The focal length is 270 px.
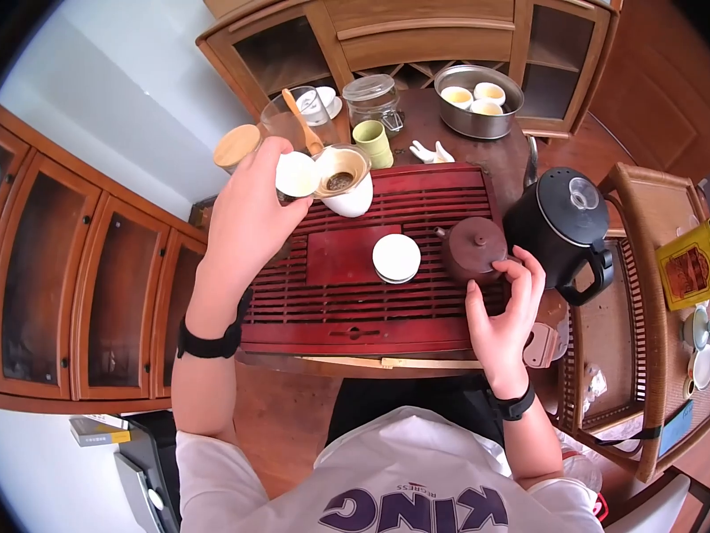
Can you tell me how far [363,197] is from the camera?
37.2 centimetres

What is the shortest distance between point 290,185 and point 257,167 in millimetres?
49

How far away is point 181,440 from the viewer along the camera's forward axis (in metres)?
0.204

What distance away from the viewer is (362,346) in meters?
0.346

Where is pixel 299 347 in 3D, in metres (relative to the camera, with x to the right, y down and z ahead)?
(-0.081, 0.115, 0.376)

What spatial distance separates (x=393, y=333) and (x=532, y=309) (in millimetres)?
175

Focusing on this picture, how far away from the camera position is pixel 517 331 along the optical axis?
24.0cm

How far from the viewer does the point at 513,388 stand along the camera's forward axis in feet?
0.816

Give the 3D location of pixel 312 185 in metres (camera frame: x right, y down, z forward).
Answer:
(-0.043, -0.082, 0.269)

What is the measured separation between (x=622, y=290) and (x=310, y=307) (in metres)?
1.098

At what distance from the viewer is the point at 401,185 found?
39.7cm

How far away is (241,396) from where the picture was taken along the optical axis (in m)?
1.088

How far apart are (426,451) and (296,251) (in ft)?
1.151

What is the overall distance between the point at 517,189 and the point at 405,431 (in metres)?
0.427

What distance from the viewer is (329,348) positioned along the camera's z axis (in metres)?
0.363

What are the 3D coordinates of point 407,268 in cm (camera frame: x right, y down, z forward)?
(5.7, 0.2, 29.6)

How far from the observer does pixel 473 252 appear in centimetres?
28.1
